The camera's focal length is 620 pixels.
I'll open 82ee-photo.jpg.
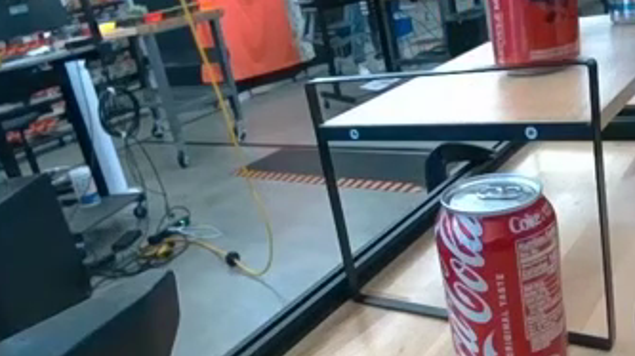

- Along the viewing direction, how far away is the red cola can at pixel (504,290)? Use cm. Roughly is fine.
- About 31 cm.
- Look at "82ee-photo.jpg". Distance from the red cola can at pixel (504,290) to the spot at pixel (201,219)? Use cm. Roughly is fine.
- Just about 321 cm.
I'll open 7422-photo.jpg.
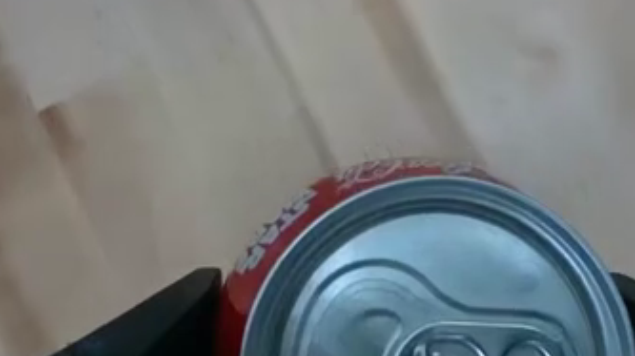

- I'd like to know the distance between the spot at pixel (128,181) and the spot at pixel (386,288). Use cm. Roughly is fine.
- Roughly 17 cm.
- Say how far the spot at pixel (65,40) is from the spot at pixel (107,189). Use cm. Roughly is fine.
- My estimate is 6 cm.
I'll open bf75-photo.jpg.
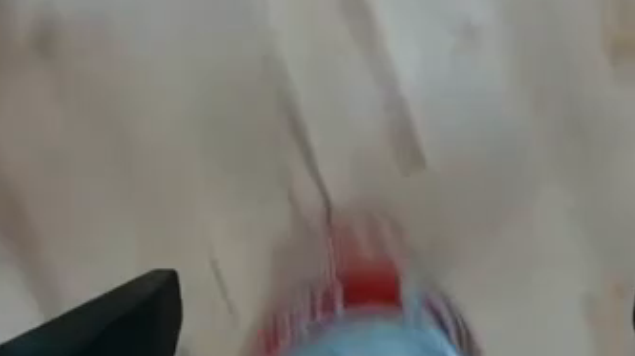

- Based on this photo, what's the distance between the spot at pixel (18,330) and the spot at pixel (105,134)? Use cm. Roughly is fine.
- approx 10 cm
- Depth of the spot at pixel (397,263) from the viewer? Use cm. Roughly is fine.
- 26 cm from the camera.
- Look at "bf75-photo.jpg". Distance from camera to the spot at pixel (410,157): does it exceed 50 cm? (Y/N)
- N
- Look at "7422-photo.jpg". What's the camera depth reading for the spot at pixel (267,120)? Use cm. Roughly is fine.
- 21 cm.
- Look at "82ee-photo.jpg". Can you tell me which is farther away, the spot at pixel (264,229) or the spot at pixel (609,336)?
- The spot at pixel (264,229).
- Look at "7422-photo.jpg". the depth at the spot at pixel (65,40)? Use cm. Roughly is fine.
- It's 23 cm away.
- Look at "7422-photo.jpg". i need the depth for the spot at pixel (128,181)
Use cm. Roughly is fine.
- About 22 cm.
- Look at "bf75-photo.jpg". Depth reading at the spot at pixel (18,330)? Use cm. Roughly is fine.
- Maybe 27 cm.
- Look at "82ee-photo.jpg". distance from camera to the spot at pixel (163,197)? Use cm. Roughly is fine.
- 393 cm or so.
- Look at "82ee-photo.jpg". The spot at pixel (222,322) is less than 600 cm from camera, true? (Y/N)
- Y
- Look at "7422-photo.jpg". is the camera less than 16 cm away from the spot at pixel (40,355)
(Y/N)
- N
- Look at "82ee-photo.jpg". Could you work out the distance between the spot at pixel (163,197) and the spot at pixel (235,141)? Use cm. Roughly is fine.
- Straight line: 102 cm.
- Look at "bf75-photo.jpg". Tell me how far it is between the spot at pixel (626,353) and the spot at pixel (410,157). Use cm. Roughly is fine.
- Around 13 cm.
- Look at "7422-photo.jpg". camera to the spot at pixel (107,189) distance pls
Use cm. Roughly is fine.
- Its depth is about 22 cm.
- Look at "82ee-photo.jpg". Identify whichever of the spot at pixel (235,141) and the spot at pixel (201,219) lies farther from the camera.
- The spot at pixel (235,141), it's more distant.
